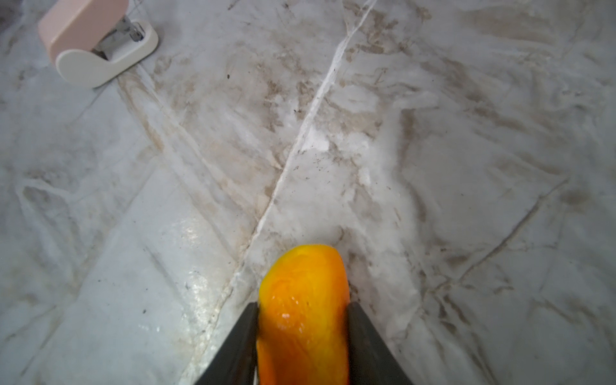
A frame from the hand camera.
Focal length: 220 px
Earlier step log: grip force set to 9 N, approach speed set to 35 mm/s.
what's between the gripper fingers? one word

Fruit

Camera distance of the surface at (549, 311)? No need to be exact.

The depth is 11 centimetres.

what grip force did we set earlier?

The grip force was set to 9 N.

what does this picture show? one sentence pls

A gripper's dark fingers are around a shiny yellow-orange fruit-like object over a marbled grey surface, with a pink and white item in the top left corner.

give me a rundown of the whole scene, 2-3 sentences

A glossy, yellow-orange object that looks like a fruit or pepper sits between two dark gripper fingers at the bottom of the view. The surface is grey-white with brown marble-like veins and a pale line running across it. A pink and white item that looks like a small stapler is partly visible at the top left.

